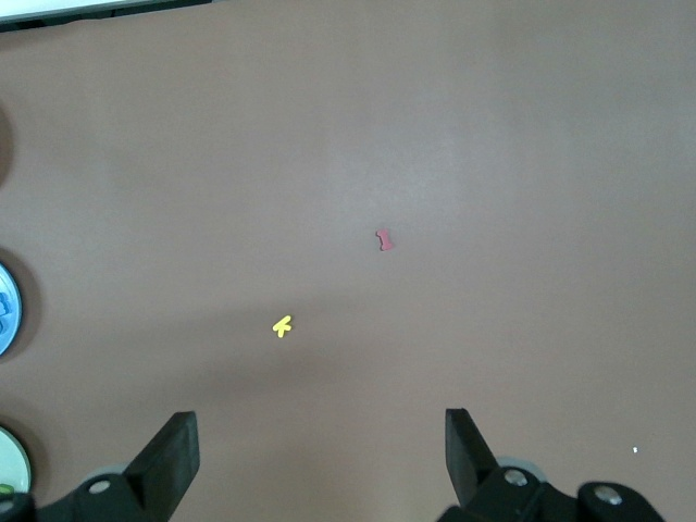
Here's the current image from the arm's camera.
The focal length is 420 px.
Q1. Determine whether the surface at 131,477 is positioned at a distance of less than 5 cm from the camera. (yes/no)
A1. No.

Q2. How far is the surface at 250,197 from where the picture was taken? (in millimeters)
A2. I'd estimate 658 mm.

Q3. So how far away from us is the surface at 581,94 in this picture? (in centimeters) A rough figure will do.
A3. Depth: 65 cm.

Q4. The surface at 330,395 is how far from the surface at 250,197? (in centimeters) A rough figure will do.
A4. approx 34 cm

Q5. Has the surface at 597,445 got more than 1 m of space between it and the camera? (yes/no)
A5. No.

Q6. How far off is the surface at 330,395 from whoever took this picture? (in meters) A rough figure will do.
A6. The camera is 0.68 m from the surface at 330,395.

